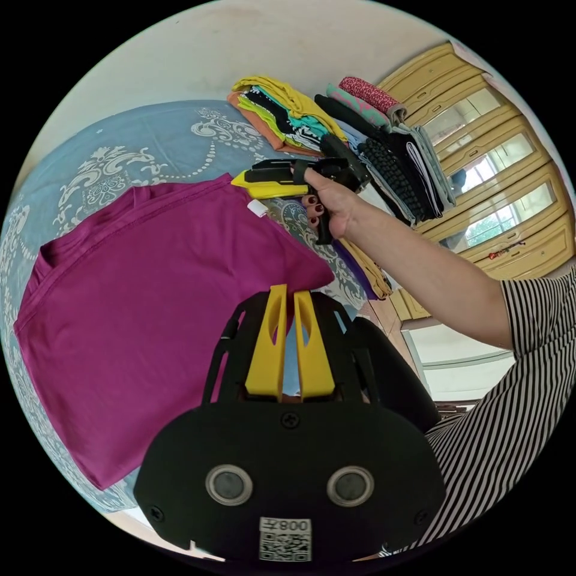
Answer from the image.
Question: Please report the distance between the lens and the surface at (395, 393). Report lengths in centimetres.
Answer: ~30.0 centimetres

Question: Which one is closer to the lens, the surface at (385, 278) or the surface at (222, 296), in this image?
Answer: the surface at (222, 296)

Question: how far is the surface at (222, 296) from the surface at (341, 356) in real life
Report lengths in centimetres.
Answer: ~21.8 centimetres

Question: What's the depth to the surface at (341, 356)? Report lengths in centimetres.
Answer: ~7.3 centimetres

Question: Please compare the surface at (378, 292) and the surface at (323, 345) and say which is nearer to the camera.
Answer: the surface at (323, 345)

